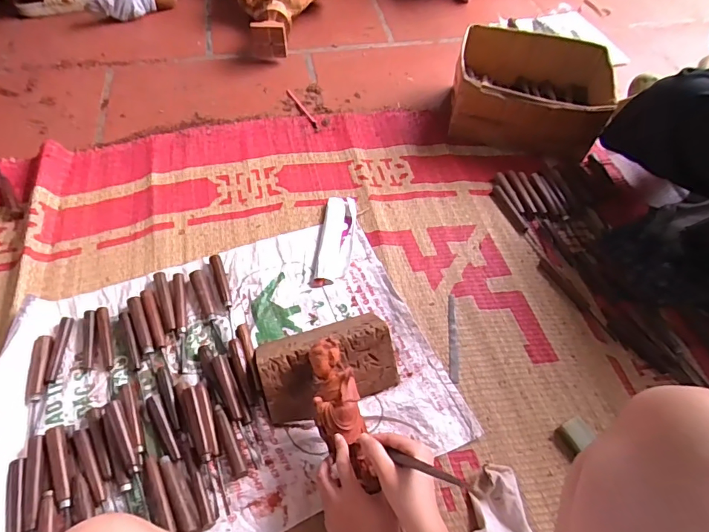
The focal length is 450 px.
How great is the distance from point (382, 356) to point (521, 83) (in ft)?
2.567

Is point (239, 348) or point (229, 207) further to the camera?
point (229, 207)

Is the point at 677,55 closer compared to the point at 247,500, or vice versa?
the point at 247,500

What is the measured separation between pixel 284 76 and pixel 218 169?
35.9 centimetres

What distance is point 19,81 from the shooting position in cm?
109.6

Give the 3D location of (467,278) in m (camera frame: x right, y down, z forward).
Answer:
(0.213, 0.023, 0.835)

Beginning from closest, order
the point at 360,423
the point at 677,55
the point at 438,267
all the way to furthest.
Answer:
1. the point at 360,423
2. the point at 438,267
3. the point at 677,55

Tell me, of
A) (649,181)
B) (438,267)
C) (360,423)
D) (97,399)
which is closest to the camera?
(360,423)

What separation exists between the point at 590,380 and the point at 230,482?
22.88 inches

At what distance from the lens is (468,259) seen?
858 millimetres

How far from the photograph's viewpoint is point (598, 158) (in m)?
0.964

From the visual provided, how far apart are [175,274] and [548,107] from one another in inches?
30.79

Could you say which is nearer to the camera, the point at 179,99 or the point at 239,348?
the point at 239,348

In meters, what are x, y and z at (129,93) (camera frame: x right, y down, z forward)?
(-0.550, -0.421, 1.090)

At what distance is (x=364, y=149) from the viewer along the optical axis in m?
0.997

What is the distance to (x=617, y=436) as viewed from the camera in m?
0.340

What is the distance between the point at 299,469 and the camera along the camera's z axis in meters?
0.640

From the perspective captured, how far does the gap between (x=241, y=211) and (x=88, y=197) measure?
12.37 inches

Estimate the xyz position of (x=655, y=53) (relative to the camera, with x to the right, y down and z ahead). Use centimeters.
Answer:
(79.9, -56.4, 118.4)

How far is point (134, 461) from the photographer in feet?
2.036

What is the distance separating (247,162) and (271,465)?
62.1 cm

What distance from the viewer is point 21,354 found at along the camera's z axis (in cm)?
68.3

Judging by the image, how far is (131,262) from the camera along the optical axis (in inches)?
32.54
